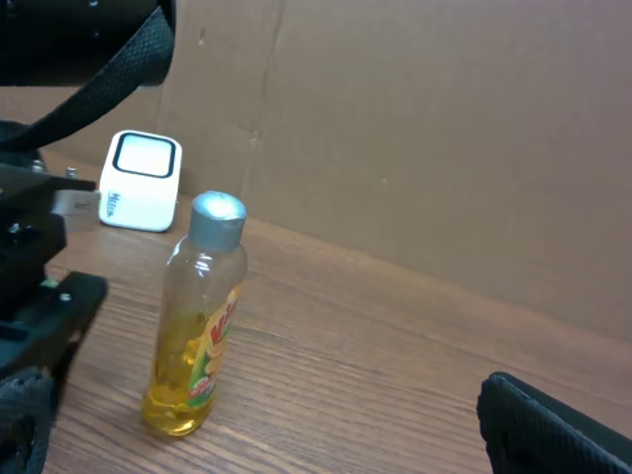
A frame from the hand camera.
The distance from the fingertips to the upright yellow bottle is 0.159 meters.
